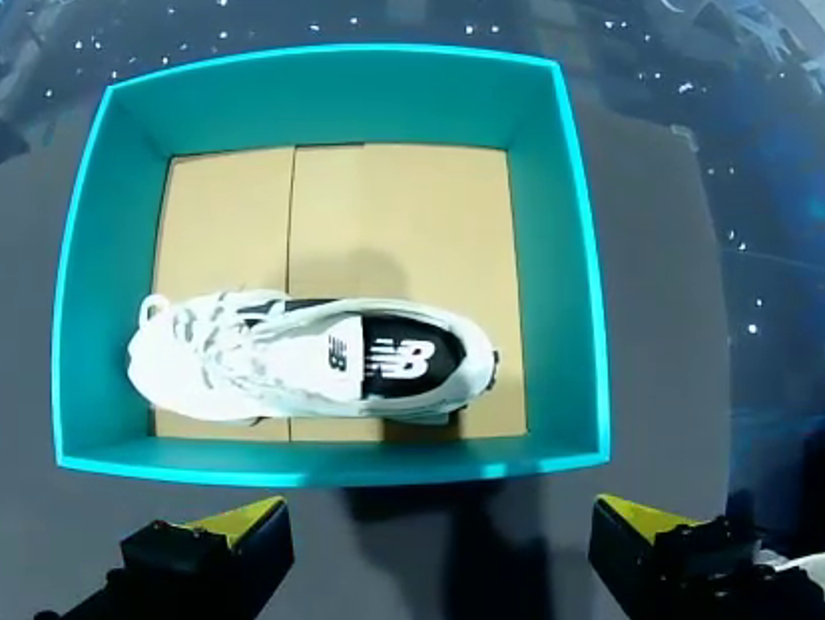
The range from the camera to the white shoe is 267 millimeters.
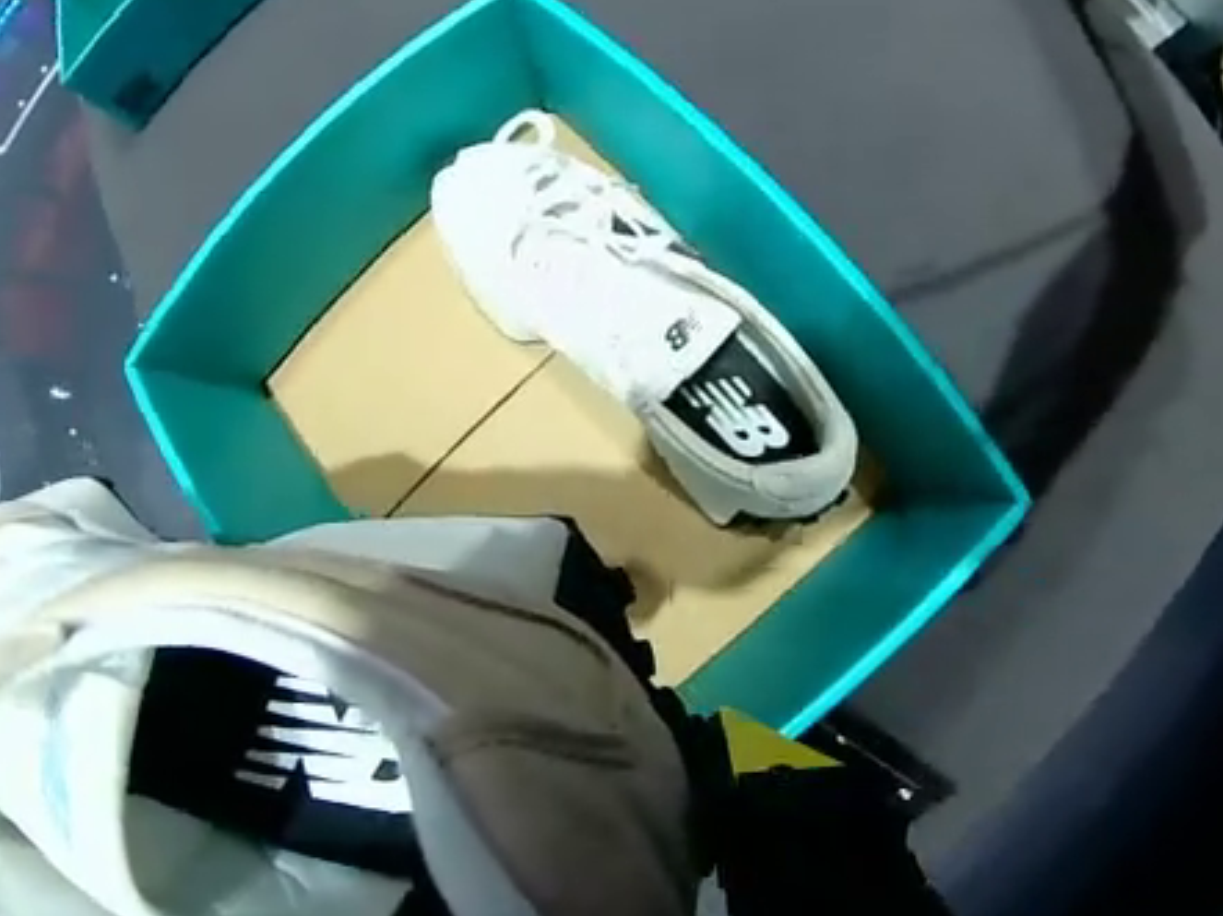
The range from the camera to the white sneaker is 253 millimeters.
